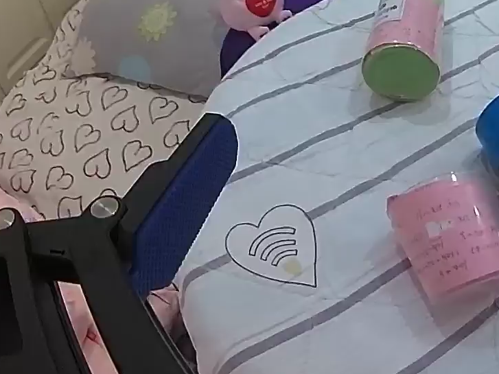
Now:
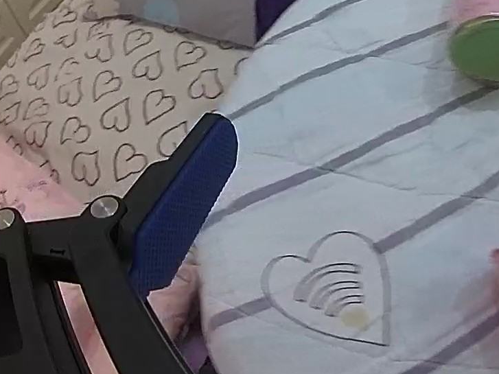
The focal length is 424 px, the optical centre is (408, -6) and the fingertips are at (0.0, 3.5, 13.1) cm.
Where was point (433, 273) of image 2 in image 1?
[350, 233]
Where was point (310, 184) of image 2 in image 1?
[259, 174]
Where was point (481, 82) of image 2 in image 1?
[390, 98]
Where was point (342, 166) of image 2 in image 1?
[283, 161]
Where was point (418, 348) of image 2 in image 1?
[339, 288]
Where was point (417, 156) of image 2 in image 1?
[340, 152]
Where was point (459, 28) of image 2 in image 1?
[367, 55]
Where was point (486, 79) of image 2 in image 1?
[392, 95]
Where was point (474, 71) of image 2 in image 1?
[382, 88]
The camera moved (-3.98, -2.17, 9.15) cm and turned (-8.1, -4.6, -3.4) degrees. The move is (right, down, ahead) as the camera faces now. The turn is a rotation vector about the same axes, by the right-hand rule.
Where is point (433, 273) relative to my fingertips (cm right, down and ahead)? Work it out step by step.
Same point in image 1: (350, 233)
Lens distortion: too large to triangulate
Depth ~ 18.6 cm
Right of the camera ~ 1.3 cm
Down from the camera ~ 14.6 cm
Offset = (right, down, depth) - fingertips = (1.3, 14.6, 18.6) - (0.0, 3.5, 13.1) = (1.3, 11.1, 5.5) cm
Would the fingertips close on that exact spot? no
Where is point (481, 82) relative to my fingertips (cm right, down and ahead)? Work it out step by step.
Same point in image 1: (390, 98)
Lens distortion: small
With the camera's turn undone = (390, 98) rotated by (8.1, 4.6, 3.4) degrees = (420, 36)
Disparity in x = 420 - 481 = -61 px
Pixels from centre = 420 - 408 = 12 px
Depth = (focal length * move right - pixels from centre * move ahead) / disparity = (424 * (-3.98) - 12 * 9.15) / (-61) = (-1687.52 - 109.8) / (-61) = -1797.32 / (-61) = 29.5 cm
Right of the camera ~ 5.2 cm
Down from the camera ~ 6.3 cm
Offset = (right, down, depth) - fingertips = (5.2, 6.3, 29.5) - (0.0, 3.5, 13.1) = (5.2, 2.8, 16.4) cm
Would the fingertips close on that exact spot? no
